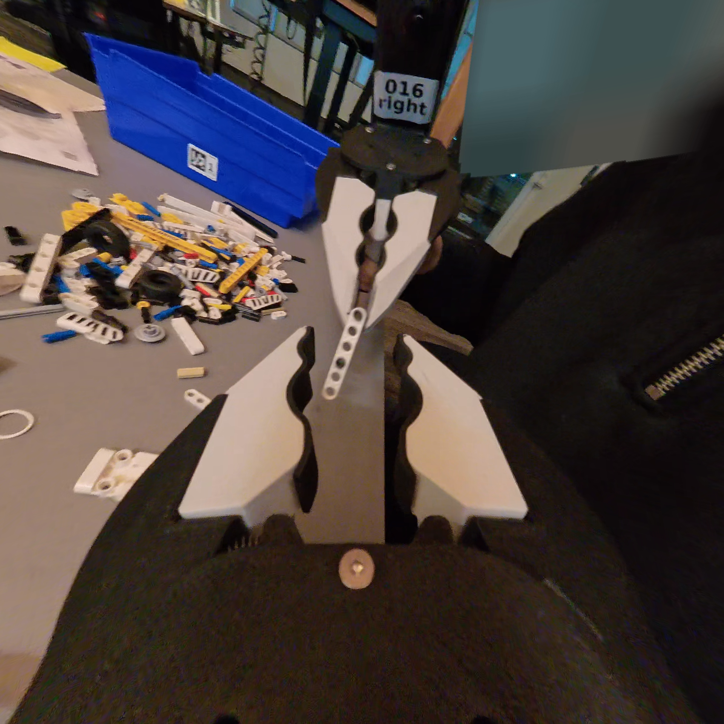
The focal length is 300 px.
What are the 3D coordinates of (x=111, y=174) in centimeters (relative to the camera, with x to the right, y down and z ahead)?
(-29.9, -22.4, 36.2)

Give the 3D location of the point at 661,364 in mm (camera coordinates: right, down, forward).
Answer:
(146, 1, 148)

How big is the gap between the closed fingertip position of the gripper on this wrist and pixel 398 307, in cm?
143.1

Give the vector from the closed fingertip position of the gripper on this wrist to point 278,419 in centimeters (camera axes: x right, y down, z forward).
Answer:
(-2.3, 3.1, -6.8)

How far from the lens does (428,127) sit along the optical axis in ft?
0.695

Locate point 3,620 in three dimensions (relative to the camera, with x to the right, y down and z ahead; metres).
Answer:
(-0.139, 0.100, 0.118)

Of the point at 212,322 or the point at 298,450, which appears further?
the point at 212,322

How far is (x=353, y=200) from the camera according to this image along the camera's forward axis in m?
0.180

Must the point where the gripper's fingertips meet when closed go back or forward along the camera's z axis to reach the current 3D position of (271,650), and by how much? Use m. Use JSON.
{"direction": "back", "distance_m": 0.111}

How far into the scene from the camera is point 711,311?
0.138 meters

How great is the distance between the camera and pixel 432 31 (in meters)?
0.158

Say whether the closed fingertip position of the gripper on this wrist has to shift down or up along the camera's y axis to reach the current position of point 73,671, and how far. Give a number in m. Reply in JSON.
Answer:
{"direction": "down", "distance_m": 0.058}

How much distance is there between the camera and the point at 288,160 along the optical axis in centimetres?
38.9

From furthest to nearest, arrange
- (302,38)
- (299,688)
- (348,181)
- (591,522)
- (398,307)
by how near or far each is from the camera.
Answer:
(302,38)
(398,307)
(348,181)
(591,522)
(299,688)

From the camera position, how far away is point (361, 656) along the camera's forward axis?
0.041 m

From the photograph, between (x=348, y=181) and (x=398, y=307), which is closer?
(x=348, y=181)

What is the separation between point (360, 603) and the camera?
0.152 ft

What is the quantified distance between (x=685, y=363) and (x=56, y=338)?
35.4cm

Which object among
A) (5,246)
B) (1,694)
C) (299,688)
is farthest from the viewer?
(5,246)

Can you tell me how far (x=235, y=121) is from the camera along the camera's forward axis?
0.374 meters

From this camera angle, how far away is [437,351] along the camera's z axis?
36.0 cm

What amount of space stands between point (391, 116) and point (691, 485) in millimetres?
263

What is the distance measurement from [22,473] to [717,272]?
34.4 cm

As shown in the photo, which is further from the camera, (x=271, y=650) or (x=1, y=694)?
(x=1, y=694)

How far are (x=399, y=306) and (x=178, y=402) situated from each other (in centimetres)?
143.7

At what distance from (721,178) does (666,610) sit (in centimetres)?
20.7

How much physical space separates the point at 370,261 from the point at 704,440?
0.697ft
